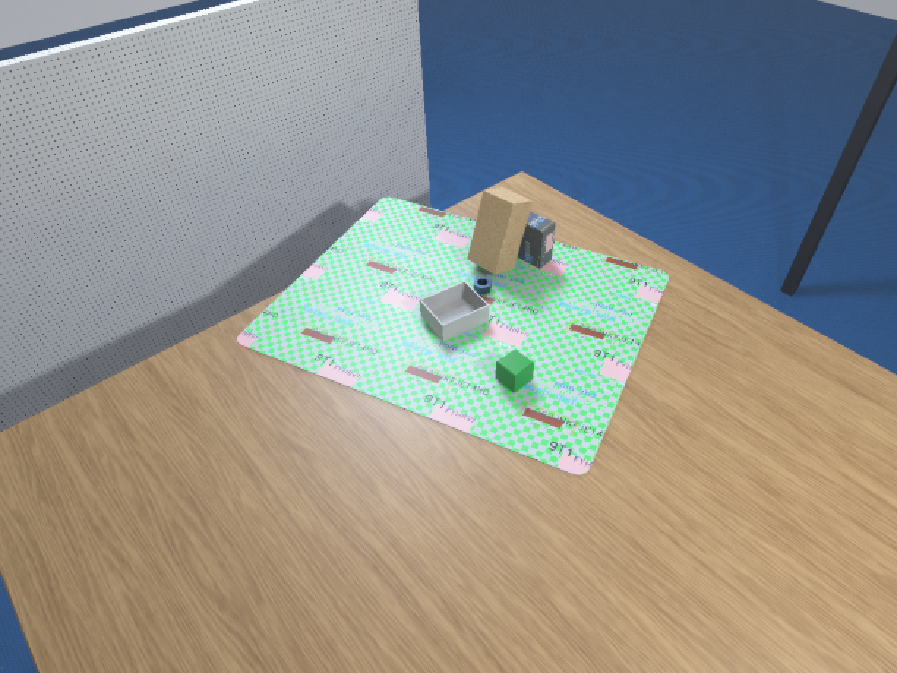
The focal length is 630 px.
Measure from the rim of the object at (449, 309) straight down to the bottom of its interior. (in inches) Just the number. 1.1
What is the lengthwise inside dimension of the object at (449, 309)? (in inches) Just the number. 2.8
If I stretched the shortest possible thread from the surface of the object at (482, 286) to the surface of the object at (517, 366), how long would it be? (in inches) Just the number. 5.9
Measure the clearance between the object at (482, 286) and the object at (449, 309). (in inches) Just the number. 0.6
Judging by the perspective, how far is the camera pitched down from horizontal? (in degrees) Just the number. 45
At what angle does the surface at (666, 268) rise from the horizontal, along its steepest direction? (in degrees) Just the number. 2
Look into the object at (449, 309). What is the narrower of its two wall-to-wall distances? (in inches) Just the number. 2.3
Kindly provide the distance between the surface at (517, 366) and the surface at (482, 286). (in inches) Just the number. 7.4
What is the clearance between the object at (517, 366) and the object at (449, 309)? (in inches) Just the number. 3.6
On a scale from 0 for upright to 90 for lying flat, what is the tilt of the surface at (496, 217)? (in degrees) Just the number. 21
